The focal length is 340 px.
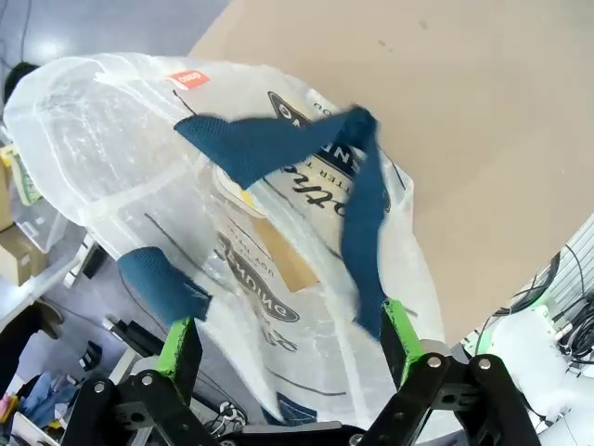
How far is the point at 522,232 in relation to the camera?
1.401 feet

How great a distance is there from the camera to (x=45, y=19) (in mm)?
1086

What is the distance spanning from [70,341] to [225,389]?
1.18m

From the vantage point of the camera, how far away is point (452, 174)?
15.95 inches

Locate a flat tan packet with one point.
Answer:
[283, 261]

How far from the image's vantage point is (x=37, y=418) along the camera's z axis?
163.5 centimetres

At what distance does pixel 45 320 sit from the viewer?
5.999 feet

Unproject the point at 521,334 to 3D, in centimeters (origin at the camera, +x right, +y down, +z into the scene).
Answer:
(48.9, 23.4, 59.0)

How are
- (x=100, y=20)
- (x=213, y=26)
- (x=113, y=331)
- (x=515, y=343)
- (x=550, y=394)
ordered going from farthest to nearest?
(x=113, y=331) → (x=100, y=20) → (x=515, y=343) → (x=550, y=394) → (x=213, y=26)

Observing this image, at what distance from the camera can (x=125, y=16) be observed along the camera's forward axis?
110.3cm

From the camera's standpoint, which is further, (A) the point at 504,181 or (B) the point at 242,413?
(B) the point at 242,413

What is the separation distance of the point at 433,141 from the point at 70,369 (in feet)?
9.25

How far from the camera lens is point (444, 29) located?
33.5 centimetres

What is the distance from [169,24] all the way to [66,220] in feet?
3.63

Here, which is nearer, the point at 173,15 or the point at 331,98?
the point at 331,98

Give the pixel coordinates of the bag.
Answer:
(233, 233)

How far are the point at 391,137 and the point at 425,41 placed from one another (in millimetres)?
131

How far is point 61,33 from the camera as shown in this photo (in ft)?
3.68

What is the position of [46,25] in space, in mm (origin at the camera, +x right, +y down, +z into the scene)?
(-1227, -991, 1099)
